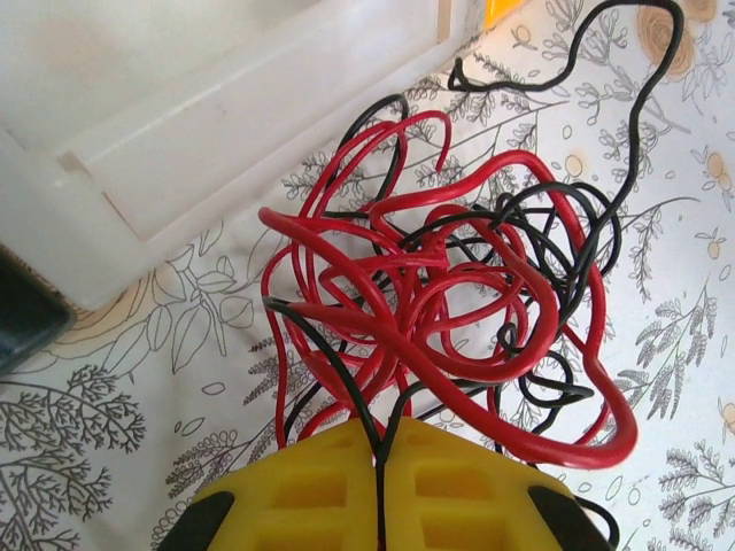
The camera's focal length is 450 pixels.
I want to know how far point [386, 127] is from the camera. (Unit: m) Roughly 0.133 m.
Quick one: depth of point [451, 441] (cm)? Roughly 7.8 cm.
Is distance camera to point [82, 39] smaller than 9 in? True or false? True.
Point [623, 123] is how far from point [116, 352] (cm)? Roughly 20.6 cm.
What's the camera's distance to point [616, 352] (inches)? Roughly 6.8 in.
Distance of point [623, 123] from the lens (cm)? Roughly 19.0 cm.
